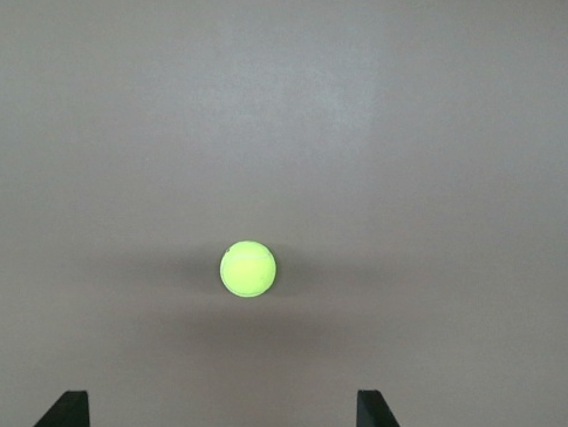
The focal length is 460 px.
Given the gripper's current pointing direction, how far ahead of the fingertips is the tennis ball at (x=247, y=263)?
About 11.2 in.
